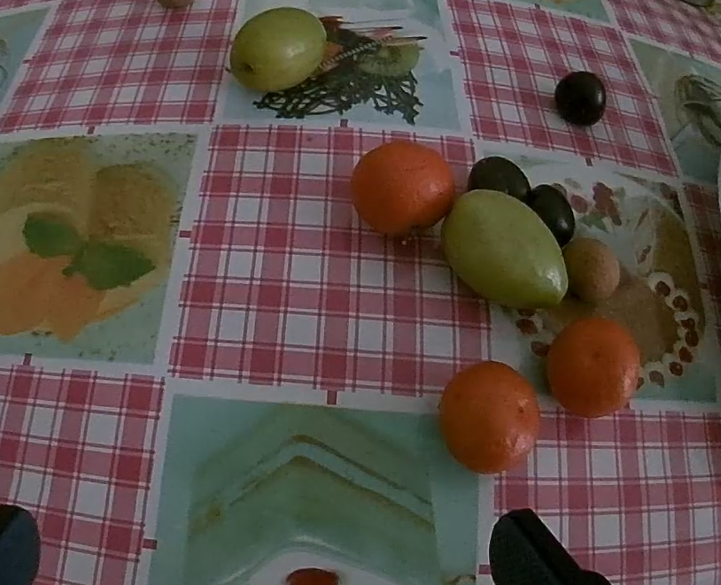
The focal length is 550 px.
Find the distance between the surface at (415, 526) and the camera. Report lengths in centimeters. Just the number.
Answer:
17.5
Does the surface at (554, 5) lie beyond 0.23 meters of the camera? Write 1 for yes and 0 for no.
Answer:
1
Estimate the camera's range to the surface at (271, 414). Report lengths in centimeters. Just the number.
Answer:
18.9
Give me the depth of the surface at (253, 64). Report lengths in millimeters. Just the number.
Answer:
228
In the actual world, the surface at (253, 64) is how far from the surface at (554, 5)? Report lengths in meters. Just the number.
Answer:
0.215
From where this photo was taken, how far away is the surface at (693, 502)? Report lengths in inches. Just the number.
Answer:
7.3
